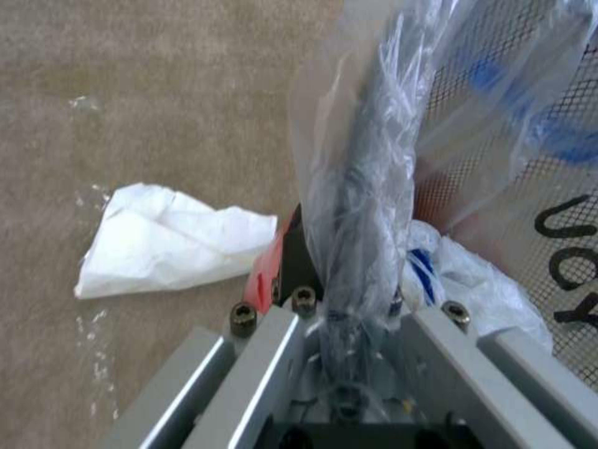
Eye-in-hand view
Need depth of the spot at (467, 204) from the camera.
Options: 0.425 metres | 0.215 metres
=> 0.215 metres
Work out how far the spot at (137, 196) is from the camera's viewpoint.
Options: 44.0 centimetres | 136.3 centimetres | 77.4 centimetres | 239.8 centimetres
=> 44.0 centimetres
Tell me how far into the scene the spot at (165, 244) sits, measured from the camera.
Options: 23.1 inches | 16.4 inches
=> 16.4 inches
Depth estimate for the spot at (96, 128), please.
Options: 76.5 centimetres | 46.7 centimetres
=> 46.7 centimetres
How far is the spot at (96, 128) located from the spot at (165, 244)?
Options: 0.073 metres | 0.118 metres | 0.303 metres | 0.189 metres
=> 0.189 metres
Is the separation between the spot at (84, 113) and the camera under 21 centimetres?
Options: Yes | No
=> No
